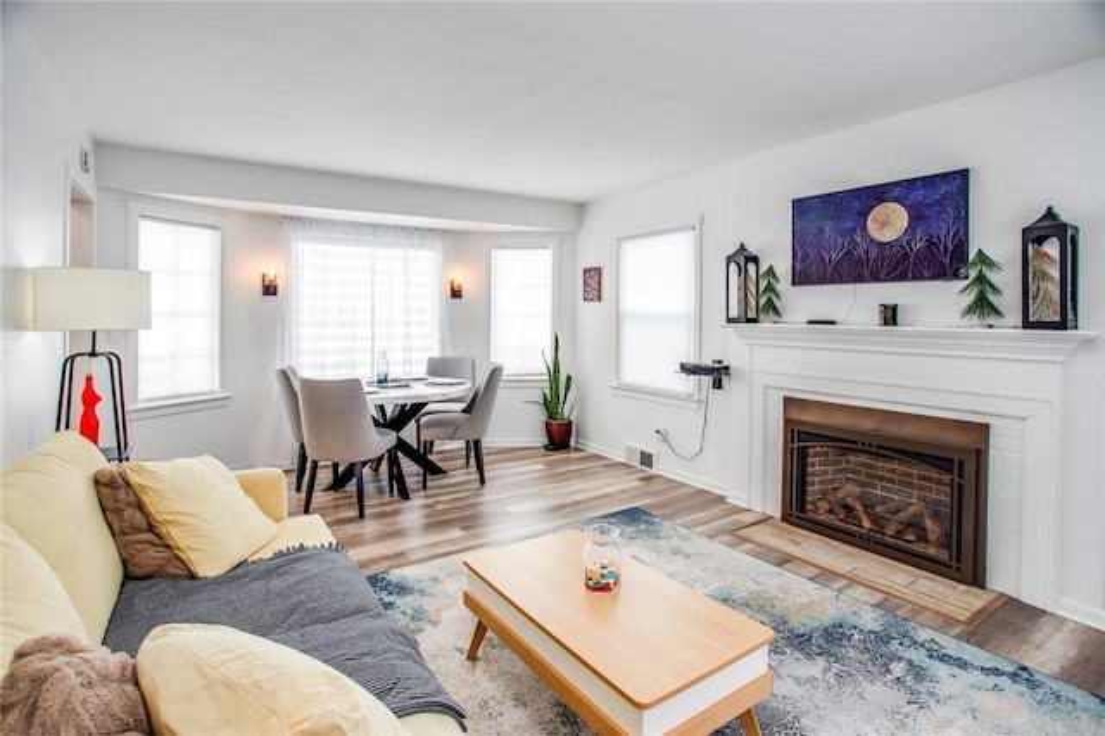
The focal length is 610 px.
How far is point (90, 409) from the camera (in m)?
2.95
